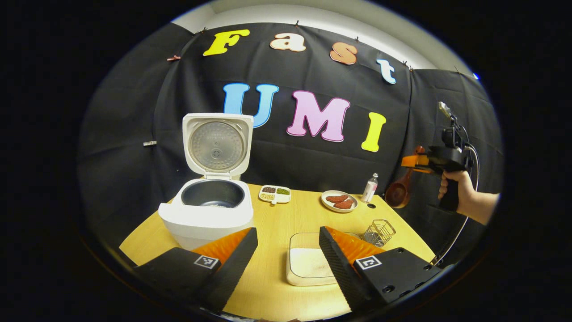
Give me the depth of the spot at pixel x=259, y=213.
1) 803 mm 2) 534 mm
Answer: 2)
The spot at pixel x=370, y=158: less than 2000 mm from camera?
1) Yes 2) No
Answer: 1)
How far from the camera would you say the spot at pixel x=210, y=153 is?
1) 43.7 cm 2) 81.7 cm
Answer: 1)
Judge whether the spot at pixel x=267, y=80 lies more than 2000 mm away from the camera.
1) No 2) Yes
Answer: 1)
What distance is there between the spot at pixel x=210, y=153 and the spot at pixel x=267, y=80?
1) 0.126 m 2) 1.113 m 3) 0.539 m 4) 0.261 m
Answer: 3)
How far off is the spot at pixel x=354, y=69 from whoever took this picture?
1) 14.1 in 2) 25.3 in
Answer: 2)
